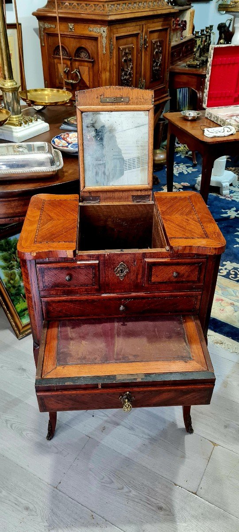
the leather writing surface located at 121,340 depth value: 1.81m
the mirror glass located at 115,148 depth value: 2.05m
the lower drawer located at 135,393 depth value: 1.73m
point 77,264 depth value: 1.80m
